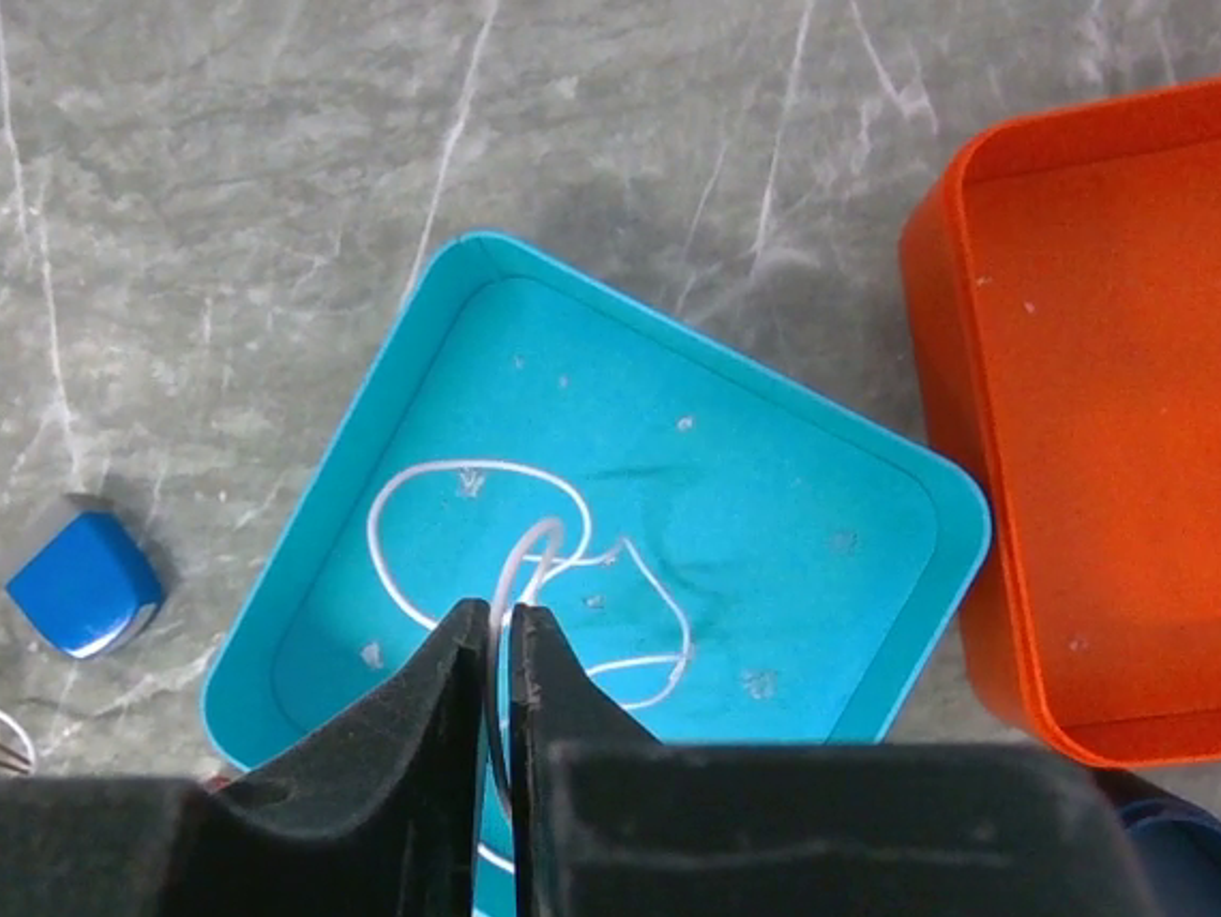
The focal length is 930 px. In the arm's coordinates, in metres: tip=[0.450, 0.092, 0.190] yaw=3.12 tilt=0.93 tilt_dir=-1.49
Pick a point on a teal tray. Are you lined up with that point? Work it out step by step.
Teal tray: at (802, 523)
Where the gripper would land if lowered vertically: (596, 589)
Error right in the picture ≈ 0.070 m
Error up in the picture ≈ 0.023 m
Picture right, in the arm's axes = (cos(yaw), sin(yaw)) = (cos(3.12), sin(3.12)) = (-1.000, 0.022)
Picture up, in the arm's axes = (-sin(yaw), cos(yaw)) = (-0.022, -1.000)
Move = error right × picture right + error up × picture up = 0.070 × (-1.000, 0.022) + 0.023 × (-0.022, -1.000) = (-0.071, -0.021) m
Target = tip + move = (0.450, 0.092) + (-0.071, -0.021) = (0.379, 0.071) m
Distance to move = √((-0.071)² + (-0.021)²) = 0.074 m
Lined up (within 0.02 m)? 0.074 ≥ 0.02, so no
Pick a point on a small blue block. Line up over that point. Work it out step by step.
Small blue block: at (88, 594)
Where the gripper would land if lowered vertically: (596, 589)
Error right in the picture ≈ -0.182 m
Error up in the picture ≈ -0.002 m
Picture right, in the arm's axes = (cos(yaw), sin(yaw)) = (cos(3.12), sin(3.12)) = (-1.000, 0.022)
Picture up, in the arm's axes = (-sin(yaw), cos(yaw)) = (-0.022, -1.000)
Move = error right × picture right + error up × picture up = -0.182 × (-1.000, 0.022) + (-0.002) × (-0.022, -1.000) = (0.182, -0.002) m
Target = tip + move = (0.450, 0.092) + (0.182, -0.002) = (0.632, 0.090) m
Distance to move = √(0.182² + (-0.002)²) = 0.182 m
Lined up before the move (within 0.02 m)? 0.182 ≥ 0.02, so no
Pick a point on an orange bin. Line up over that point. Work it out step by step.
Orange bin: at (1166, 241)
Where the gripper would land if lowered vertically: (596, 589)
Error right in the picture ≈ 0.189 m
Error up in the picture ≈ 0.115 m
Picture right, in the arm's axes = (cos(yaw), sin(yaw)) = (cos(3.12), sin(3.12)) = (-1.000, 0.022)
Picture up, in the arm's axes = (-sin(yaw), cos(yaw)) = (-0.022, -1.000)
Move = error right × picture right + error up × picture up = 0.189 × (-1.000, 0.022) + 0.115 × (-0.022, -1.000) = (-0.192, -0.111) m
Target = tip + move = (0.450, 0.092) + (-0.192, -0.111) = (0.258, -0.019) m
Distance to move = √((-0.192)² + (-0.111)²) = 0.222 m
Lined up before the move (within 0.02 m)? 0.222 ≥ 0.02, so no
